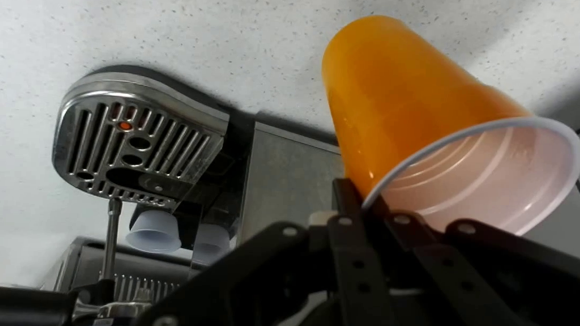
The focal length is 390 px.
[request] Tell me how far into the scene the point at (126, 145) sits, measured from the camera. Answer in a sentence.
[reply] The camera is 36.6 cm from the point at (126, 145).
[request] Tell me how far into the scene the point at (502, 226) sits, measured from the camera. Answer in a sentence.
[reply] The camera is 18.2 cm from the point at (502, 226).
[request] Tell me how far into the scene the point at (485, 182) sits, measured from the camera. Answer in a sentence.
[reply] The camera is 19.2 cm from the point at (485, 182).
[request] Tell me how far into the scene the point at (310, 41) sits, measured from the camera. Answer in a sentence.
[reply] The camera is 32.9 cm from the point at (310, 41).
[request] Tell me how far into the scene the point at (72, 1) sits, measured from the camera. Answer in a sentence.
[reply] The camera is 28.9 cm from the point at (72, 1).
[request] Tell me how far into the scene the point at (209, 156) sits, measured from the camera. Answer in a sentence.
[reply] The camera is 38.2 cm from the point at (209, 156).
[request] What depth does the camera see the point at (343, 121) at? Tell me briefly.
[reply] Close to 17.5 cm.
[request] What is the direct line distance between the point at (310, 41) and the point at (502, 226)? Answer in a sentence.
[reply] That's roughly 21.3 cm.
